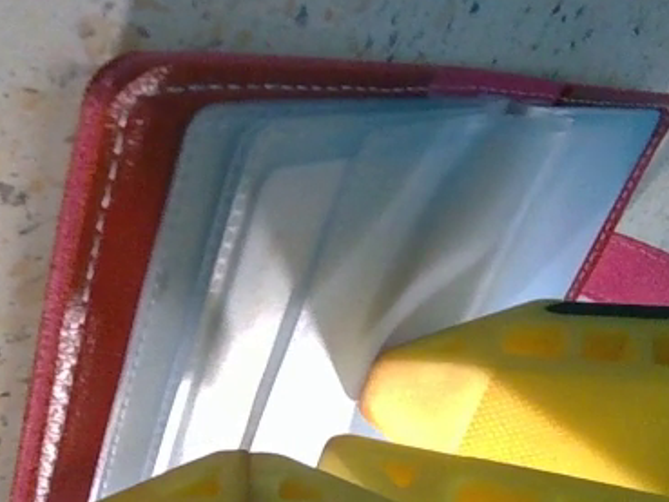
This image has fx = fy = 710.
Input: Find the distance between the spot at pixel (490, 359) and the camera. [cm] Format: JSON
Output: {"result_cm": 12.9}
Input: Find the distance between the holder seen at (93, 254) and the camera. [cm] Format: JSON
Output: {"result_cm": 7.4}
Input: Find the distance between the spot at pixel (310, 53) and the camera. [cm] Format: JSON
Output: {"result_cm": 9.0}
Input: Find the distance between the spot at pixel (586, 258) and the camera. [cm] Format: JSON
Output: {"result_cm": 19.6}
